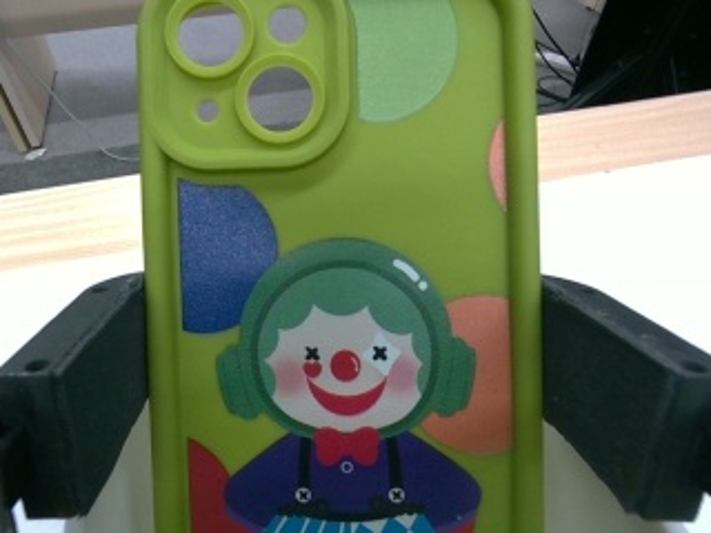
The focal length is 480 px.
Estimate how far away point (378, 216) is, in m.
0.089
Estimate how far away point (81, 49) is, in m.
1.935
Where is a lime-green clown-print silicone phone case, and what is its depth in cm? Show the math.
Location: (338, 180)
Endpoints: (148, 269), (537, 263)
Size in pixels = √((537 − 148)² + (269 − 263)²) = 389 px
Physical size ≈ 7.1 cm
Distance from the camera = focal length × physical size / size in pixels = 480 × 7.1 / 389 = 8.8 cm
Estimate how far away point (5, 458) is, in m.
0.060
